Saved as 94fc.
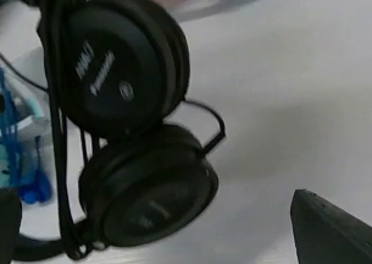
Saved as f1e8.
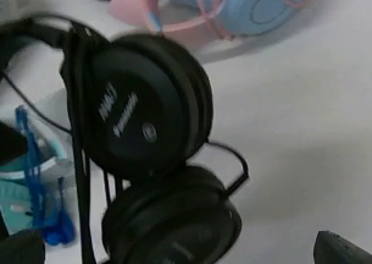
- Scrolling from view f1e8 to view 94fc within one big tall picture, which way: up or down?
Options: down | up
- down
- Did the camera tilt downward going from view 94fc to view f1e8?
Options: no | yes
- no
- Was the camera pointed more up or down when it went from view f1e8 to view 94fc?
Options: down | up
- down
